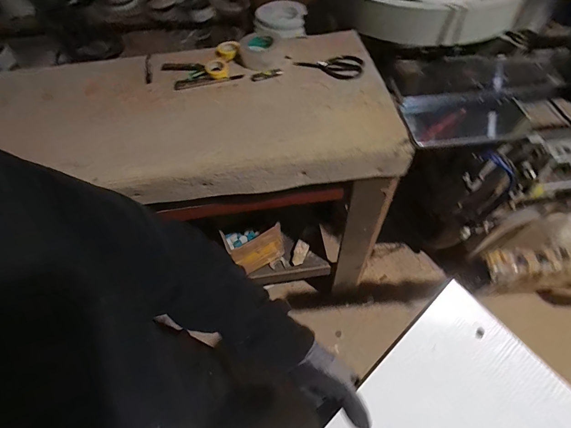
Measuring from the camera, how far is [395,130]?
0.733 metres

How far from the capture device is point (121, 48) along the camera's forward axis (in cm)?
240.9

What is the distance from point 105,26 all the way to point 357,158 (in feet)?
7.330

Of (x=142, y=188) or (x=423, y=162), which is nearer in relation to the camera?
(x=142, y=188)

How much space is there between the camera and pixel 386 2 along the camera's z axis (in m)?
0.883

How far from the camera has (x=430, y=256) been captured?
5.364ft

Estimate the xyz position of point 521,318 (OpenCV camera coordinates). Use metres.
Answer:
(1.062, 0.470, 1.474)

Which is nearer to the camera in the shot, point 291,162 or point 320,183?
point 291,162

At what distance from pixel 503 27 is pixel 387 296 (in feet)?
3.368

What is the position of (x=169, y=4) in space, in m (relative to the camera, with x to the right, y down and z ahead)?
(-0.761, -1.376, 2.152)

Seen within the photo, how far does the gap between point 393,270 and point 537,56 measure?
97.9 centimetres

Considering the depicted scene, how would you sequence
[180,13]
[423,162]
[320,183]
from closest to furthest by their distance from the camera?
[320,183] → [423,162] → [180,13]

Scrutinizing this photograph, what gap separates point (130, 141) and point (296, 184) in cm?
43.8

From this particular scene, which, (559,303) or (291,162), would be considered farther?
(559,303)

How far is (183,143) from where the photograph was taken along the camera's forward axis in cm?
83.7

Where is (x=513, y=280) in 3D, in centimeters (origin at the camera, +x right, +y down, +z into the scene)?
(41.3, 12.0, 59.4)

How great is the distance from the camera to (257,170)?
0.721 meters

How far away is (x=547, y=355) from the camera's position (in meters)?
1.437

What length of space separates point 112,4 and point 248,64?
1688mm

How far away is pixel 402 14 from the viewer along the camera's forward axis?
0.888 m

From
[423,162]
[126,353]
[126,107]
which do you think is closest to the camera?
[126,353]

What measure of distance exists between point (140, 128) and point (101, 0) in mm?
1685

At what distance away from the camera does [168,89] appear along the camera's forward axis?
0.867m
